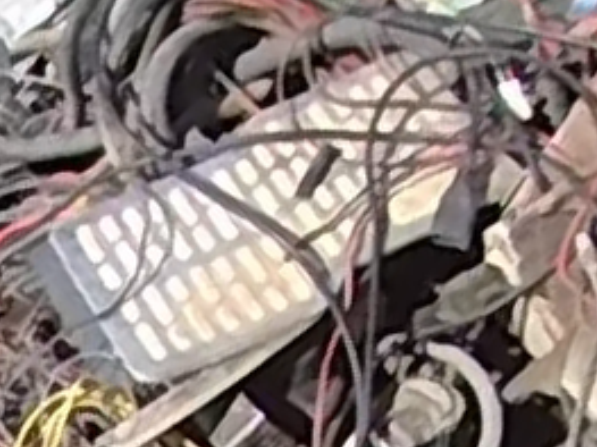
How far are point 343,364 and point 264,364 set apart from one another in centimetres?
5.4

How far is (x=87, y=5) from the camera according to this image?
3.672 ft

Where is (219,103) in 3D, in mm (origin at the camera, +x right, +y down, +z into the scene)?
(-58, -87, 1093)

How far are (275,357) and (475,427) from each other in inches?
5.54

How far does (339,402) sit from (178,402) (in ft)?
0.368

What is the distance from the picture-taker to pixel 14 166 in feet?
3.907

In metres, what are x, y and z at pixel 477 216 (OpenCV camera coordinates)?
(0.113, -0.004, 0.982)

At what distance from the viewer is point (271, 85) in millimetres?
1087

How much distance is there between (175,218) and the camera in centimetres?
97.6

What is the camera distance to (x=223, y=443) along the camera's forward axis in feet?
2.981

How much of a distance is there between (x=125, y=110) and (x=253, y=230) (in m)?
0.138

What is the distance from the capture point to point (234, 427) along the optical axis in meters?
0.907

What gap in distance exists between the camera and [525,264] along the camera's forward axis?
942mm

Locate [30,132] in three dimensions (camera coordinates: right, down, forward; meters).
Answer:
(-0.213, -0.073, 1.193)

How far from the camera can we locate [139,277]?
3.103 feet

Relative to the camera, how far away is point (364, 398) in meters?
0.944
